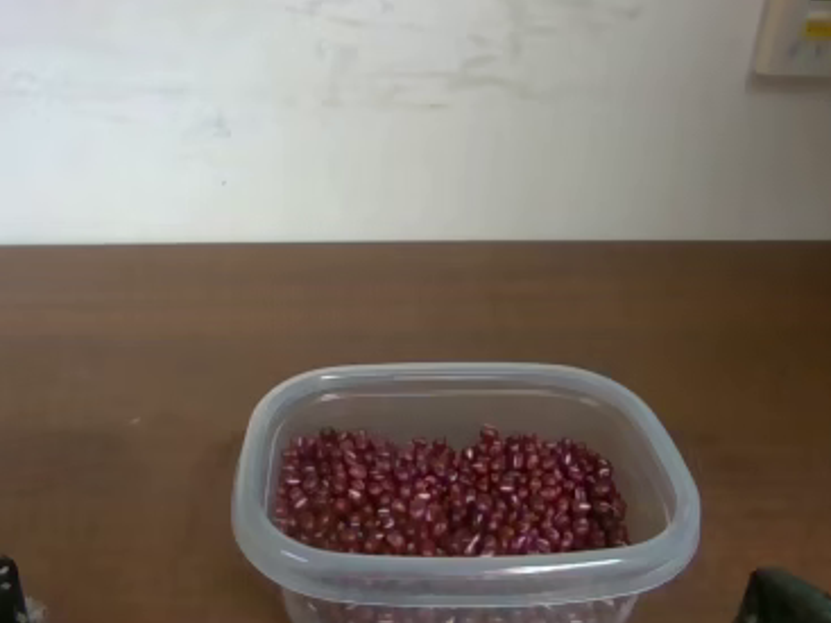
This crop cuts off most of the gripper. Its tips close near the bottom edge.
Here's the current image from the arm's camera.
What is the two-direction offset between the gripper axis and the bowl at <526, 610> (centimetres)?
right 5 cm / down 11 cm
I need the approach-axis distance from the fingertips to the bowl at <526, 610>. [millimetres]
111 mm
